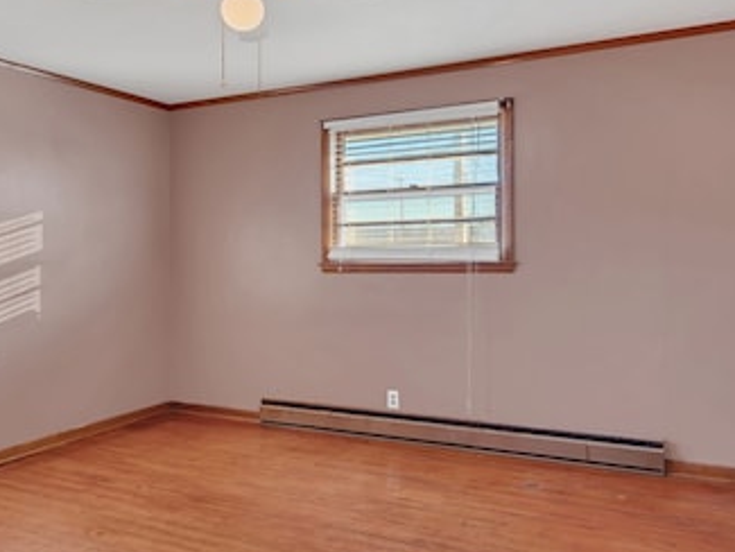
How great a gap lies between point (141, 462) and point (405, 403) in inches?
69.8

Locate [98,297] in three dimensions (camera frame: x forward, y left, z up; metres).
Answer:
(4.94, 1.98, -0.16)

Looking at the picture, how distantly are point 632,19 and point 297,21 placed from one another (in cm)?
179

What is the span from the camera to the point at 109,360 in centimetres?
504

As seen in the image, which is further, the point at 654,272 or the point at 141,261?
the point at 141,261

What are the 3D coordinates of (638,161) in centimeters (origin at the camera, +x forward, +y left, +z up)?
(399, -158, 67)

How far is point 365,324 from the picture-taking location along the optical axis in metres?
4.82

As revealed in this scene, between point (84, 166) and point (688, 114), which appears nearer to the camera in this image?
point (688, 114)

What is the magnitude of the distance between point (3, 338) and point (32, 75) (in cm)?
172

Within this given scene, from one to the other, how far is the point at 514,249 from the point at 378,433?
1.58 meters

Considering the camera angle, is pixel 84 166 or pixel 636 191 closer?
pixel 636 191

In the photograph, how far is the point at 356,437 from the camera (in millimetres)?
4810

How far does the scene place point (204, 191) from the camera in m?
5.44

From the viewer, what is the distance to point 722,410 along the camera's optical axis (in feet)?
12.5

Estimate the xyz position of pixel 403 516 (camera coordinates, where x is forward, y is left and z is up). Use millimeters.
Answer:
(3348, -174, -1184)

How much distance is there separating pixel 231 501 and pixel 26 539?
982 millimetres

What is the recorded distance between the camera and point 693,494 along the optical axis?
365cm

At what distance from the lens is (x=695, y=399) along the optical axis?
12.7 ft

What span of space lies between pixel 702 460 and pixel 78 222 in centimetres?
427

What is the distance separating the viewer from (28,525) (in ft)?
10.6

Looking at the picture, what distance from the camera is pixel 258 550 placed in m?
2.96
